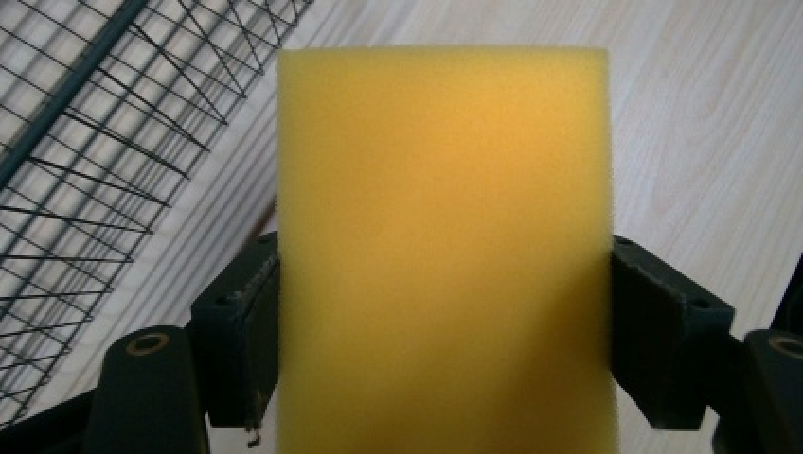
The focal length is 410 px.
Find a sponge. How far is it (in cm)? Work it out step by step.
Location: (440, 256)
Edge pixels: (279, 250), (608, 250)
Size in pixels = 608 - 279 = 329 px
Physical size: about 6.5 cm
Depth = focal length * physical size / size in pixels = 410 * 6.5 / 329 = 8.1 cm
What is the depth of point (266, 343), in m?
0.074
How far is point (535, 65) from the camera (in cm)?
7.7
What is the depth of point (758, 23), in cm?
19.9
